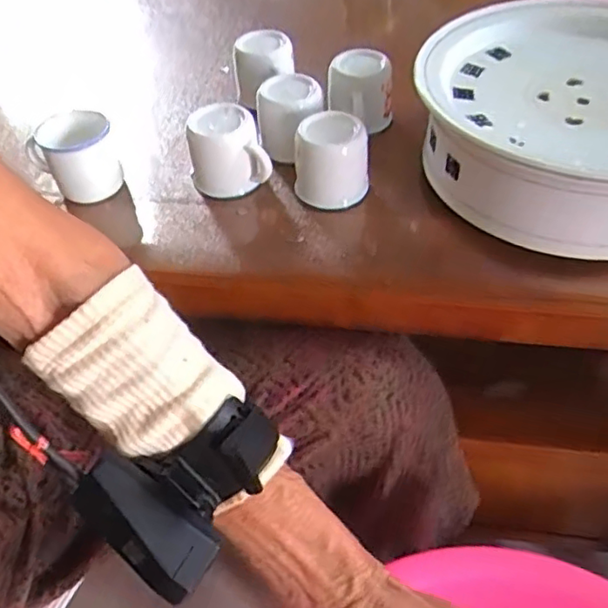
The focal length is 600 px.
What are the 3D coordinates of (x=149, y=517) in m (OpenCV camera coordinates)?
(-0.070, 0.096, 0.269)

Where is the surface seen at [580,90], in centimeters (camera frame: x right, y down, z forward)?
(19.5, -15.1, 42.5)

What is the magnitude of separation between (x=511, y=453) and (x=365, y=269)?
0.256 m

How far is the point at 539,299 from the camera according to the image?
37.4cm

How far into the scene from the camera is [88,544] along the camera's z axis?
1.329 feet

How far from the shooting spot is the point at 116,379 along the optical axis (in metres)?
0.285

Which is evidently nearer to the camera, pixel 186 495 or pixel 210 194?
pixel 186 495

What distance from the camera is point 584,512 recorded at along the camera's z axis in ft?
1.979

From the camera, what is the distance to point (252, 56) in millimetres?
512

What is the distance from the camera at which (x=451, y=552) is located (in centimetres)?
39.6

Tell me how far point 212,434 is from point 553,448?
354mm

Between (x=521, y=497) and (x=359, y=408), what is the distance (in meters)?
0.317

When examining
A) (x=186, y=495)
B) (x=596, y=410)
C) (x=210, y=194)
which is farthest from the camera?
(x=596, y=410)

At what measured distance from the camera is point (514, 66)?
45.6cm

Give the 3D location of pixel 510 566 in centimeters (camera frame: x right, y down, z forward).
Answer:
(13.6, 17.2, 39.3)

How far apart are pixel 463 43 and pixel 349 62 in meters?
0.094

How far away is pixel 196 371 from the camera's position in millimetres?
299

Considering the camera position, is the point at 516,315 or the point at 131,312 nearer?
the point at 131,312

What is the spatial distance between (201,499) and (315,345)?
0.141m

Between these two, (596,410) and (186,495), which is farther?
(596,410)

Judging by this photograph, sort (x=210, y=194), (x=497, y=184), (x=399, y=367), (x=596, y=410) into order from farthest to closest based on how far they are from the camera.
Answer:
1. (x=596, y=410)
2. (x=210, y=194)
3. (x=399, y=367)
4. (x=497, y=184)

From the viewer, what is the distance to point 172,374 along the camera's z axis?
0.947 feet

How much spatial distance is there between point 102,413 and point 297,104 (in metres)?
0.276
